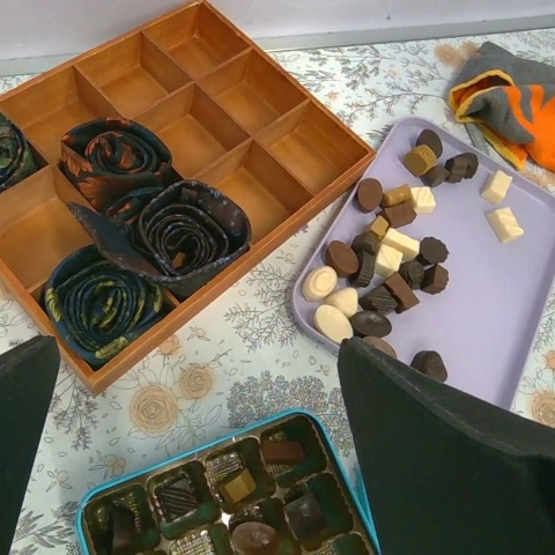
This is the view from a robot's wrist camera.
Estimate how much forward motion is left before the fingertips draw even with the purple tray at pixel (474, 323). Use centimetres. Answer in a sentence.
Depth-wise, along the approach, the purple tray at pixel (474, 323) lies in front of the fingers by 19.6 cm.

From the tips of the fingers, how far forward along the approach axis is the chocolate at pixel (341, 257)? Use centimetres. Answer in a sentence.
Only counting the approach direction, the chocolate at pixel (341, 257) is forward of the fingertip plane by 23.4 cm.

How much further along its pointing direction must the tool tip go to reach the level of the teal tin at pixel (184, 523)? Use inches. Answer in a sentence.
Projected onto the approach axis, the distance from the fingertips to the teal tin at pixel (184, 523) comes to 0.5 in.

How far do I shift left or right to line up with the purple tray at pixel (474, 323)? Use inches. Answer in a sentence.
To line the gripper up with the purple tray at pixel (474, 323), it needs to move 10.3 in to the right.

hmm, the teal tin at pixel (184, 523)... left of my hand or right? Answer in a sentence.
To center on the teal tin at pixel (184, 523), the arm must translate left.

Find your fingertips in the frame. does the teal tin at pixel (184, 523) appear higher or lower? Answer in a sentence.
In the frame, the teal tin at pixel (184, 523) appears lower than the fingertips.

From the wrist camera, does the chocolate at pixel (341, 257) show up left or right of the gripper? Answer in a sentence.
To grasp the chocolate at pixel (341, 257), the jaws have to slide right.

